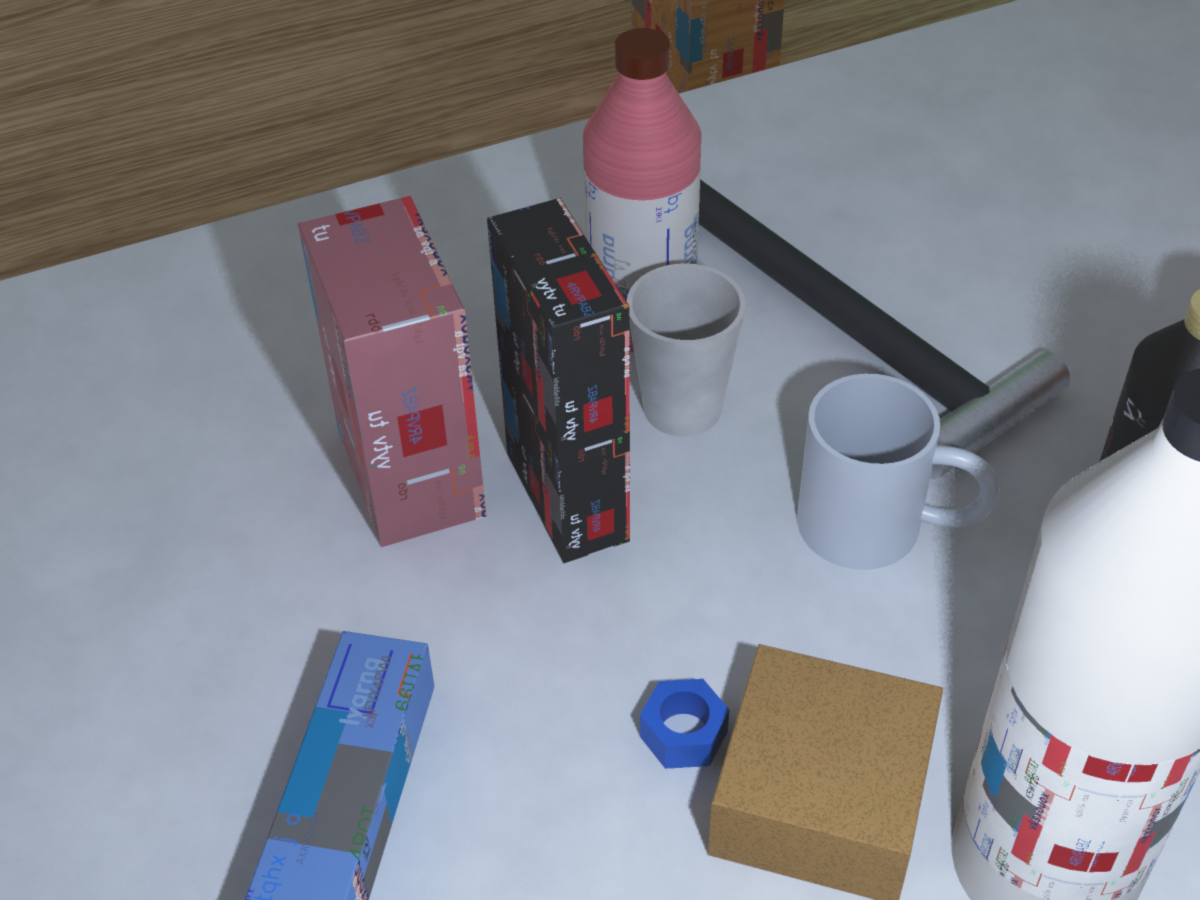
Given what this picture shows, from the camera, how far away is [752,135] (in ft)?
3.779

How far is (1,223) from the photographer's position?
2170 millimetres

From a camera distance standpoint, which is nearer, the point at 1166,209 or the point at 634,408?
the point at 634,408

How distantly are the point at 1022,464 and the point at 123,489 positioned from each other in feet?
1.701

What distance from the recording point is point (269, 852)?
733mm

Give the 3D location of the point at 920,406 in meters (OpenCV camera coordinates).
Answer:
(0.170, -0.023, 0.863)

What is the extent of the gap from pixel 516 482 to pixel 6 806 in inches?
12.59

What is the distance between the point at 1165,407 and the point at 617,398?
279 mm

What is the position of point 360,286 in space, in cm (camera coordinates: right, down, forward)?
(-12.0, -8.2, 81.2)

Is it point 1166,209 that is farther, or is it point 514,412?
point 1166,209

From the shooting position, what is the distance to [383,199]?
3.641ft

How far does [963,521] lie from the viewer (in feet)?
2.871

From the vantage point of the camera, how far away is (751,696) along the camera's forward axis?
77.4cm

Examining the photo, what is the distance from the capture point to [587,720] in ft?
2.704

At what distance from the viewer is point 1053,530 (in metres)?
0.596

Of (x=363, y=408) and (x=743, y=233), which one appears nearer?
(x=363, y=408)

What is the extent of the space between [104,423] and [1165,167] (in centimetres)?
72.5
